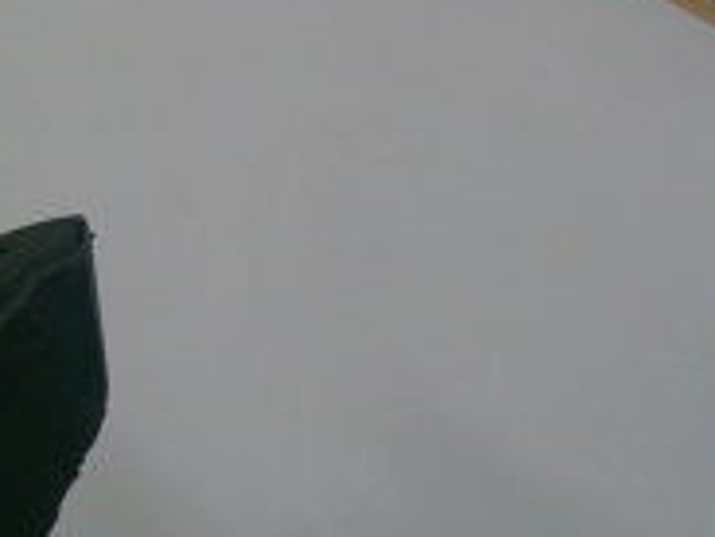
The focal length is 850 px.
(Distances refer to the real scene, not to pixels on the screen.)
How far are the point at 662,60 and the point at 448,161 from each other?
16.2 cm

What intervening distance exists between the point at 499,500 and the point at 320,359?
5.1cm

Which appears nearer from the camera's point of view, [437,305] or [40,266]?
[40,266]

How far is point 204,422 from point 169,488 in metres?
0.016

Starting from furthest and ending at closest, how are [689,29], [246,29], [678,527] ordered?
[689,29]
[246,29]
[678,527]

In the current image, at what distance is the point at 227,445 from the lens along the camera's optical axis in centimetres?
18.0

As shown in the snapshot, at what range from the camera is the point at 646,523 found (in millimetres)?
191

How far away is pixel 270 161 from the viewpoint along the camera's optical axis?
248 mm

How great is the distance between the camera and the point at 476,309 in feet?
0.744

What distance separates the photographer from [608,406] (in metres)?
0.214

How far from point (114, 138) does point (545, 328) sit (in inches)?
5.13

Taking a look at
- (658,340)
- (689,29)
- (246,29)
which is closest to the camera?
(658,340)

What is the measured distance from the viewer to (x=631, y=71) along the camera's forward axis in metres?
0.356

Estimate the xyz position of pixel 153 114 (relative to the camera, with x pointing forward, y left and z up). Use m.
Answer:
(0.250, 0.060, 0.046)

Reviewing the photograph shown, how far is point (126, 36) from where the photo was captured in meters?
0.277

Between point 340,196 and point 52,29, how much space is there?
0.109 m

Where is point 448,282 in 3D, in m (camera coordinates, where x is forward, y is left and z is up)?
(0.232, -0.025, -0.003)

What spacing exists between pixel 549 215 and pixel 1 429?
0.704ft

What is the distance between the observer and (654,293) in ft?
0.820

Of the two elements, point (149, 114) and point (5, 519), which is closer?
point (5, 519)

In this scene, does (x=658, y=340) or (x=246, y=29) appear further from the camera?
(x=246, y=29)

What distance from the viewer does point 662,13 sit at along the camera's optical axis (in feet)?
1.352

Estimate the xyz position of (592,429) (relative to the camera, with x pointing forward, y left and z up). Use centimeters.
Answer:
(20.7, -5.8, -3.9)
